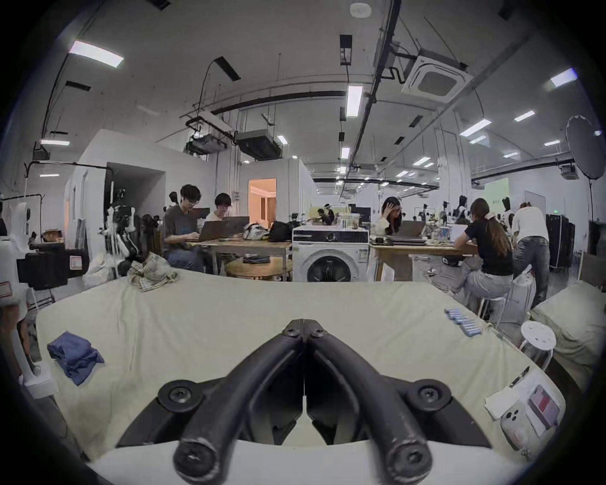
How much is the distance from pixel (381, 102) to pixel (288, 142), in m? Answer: 4.5m.
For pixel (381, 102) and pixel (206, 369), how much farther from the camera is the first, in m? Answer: 4.4m.
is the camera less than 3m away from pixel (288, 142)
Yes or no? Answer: No.
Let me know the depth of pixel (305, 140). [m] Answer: 7.5m.
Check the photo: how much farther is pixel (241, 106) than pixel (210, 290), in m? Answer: 2.5m.
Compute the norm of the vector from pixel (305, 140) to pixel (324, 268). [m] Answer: 7.9m.
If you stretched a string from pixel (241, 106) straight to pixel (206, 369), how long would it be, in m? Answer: 4.8m.
